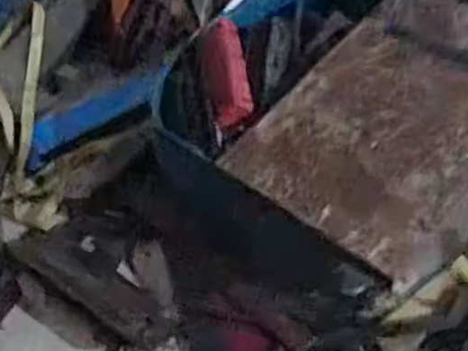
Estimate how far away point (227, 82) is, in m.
0.632
